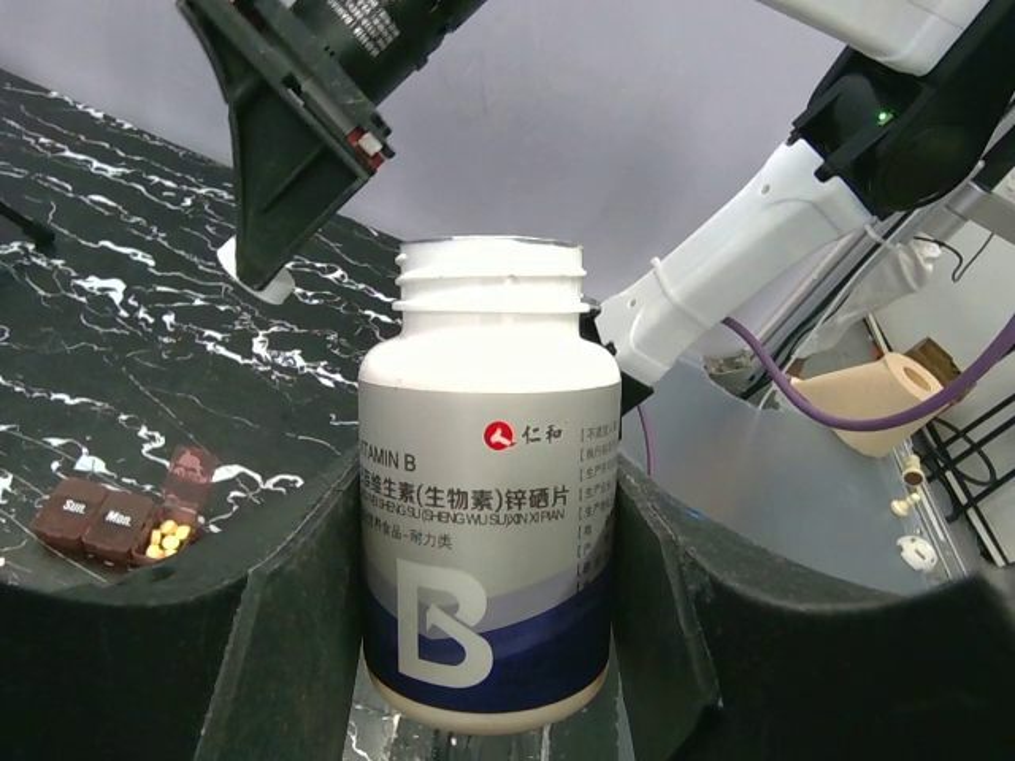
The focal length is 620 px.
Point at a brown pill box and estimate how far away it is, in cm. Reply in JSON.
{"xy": [72, 506], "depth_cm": 37.7}
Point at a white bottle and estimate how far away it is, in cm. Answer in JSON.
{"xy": [492, 408], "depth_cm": 9.8}
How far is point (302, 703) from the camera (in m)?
0.089
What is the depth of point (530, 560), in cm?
10.2
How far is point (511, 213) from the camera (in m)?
0.753
